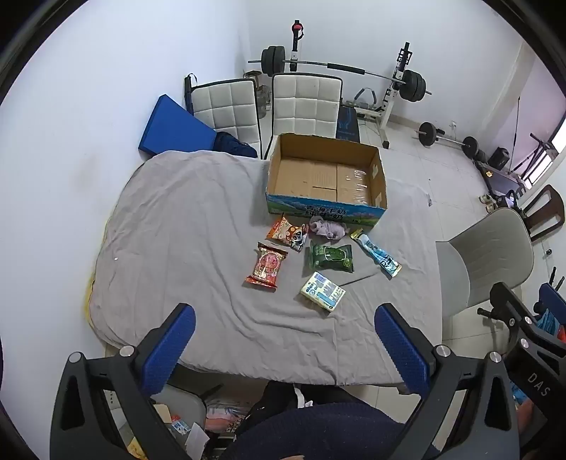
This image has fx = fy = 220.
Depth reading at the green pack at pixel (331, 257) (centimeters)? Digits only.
53.1

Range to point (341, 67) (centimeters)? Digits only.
135.8

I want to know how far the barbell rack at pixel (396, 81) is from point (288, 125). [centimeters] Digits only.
122.7

